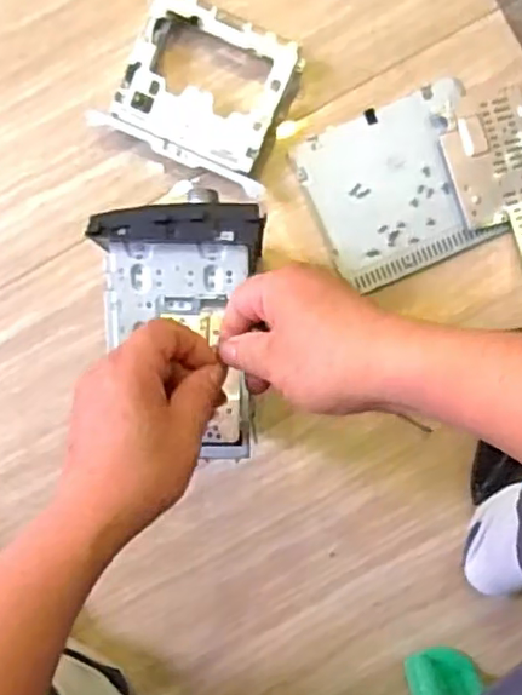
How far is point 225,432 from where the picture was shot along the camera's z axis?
54.0cm

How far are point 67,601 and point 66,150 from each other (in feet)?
1.75

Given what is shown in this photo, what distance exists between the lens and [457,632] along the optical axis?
2.301 ft

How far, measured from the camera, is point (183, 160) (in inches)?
29.00

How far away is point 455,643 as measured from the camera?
702 millimetres

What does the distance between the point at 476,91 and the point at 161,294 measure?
401 millimetres

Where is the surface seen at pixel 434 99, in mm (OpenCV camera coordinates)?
(171, -232, 750)

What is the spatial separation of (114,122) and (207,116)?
0.09m

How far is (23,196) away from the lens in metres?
0.77

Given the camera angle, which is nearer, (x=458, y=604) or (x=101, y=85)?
(x=458, y=604)

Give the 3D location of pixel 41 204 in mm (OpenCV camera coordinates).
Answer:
(-208, -130, 767)

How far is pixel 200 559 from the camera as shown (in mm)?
722

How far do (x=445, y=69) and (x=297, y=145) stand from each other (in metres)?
0.16

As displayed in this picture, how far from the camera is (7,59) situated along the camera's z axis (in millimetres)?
789

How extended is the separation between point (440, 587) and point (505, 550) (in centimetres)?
11.7

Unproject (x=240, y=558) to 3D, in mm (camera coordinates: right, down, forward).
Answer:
(-19, 215, 718)

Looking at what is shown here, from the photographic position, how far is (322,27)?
762 mm

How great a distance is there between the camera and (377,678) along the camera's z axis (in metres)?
0.70

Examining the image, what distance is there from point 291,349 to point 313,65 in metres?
0.47
